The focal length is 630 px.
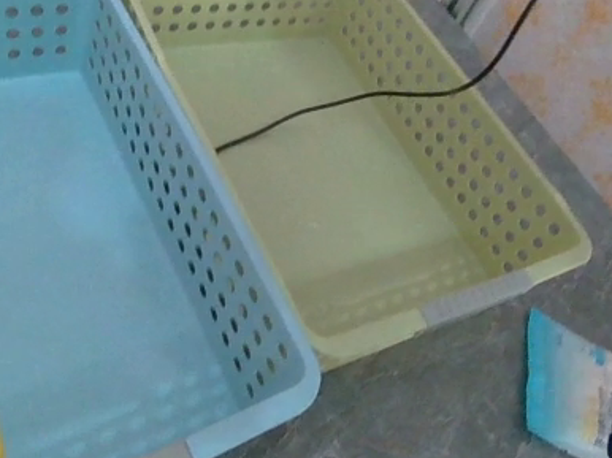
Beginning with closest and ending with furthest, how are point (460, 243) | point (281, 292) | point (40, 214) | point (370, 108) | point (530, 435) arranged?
point (281, 292)
point (40, 214)
point (530, 435)
point (460, 243)
point (370, 108)

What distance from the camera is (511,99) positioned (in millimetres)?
592

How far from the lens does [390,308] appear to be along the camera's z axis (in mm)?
401

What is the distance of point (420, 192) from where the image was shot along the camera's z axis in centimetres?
46.7

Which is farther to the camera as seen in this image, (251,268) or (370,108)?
(370,108)

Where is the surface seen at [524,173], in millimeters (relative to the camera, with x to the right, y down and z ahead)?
(141, -36, 404)

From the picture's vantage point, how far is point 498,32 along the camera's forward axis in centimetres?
67.3

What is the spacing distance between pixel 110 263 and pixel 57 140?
0.307 ft

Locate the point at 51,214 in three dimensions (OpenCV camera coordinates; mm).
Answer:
(-145, -8, 353)

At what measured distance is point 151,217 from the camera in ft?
1.219

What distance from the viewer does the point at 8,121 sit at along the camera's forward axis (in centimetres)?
37.8

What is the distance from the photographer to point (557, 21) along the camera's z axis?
0.615 meters

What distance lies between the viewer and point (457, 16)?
67.7 cm

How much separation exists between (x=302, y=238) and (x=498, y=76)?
0.317 m

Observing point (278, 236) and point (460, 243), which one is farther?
point (460, 243)

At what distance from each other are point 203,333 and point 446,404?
0.497 ft

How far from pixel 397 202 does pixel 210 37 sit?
0.191 metres

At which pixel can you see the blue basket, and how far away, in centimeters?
(191, 244), 33.7 centimeters
